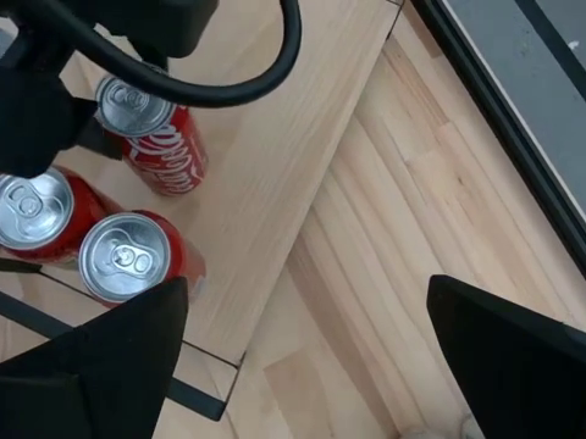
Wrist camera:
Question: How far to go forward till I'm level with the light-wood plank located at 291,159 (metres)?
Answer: 0.286

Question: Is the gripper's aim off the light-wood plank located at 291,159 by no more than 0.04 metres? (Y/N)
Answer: Y

